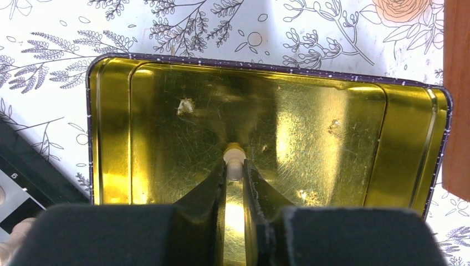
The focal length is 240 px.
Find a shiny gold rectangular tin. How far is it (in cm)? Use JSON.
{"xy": [340, 134], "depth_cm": 16.4}
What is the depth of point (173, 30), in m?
0.150
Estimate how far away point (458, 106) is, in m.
0.155
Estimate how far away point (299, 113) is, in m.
0.160
